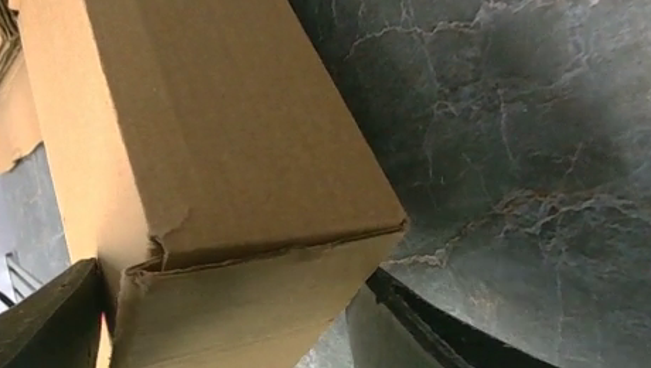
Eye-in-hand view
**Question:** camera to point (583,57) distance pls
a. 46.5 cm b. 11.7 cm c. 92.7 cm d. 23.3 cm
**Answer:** b. 11.7 cm

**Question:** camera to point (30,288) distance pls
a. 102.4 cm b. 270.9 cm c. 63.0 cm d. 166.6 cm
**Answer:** c. 63.0 cm

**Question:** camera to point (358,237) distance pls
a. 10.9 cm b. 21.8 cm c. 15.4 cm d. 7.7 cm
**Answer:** a. 10.9 cm

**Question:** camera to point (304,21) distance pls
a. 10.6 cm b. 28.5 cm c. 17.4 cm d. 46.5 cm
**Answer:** c. 17.4 cm

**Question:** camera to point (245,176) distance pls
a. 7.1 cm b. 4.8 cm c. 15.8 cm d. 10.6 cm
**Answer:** d. 10.6 cm

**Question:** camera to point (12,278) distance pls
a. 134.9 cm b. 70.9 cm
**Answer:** b. 70.9 cm

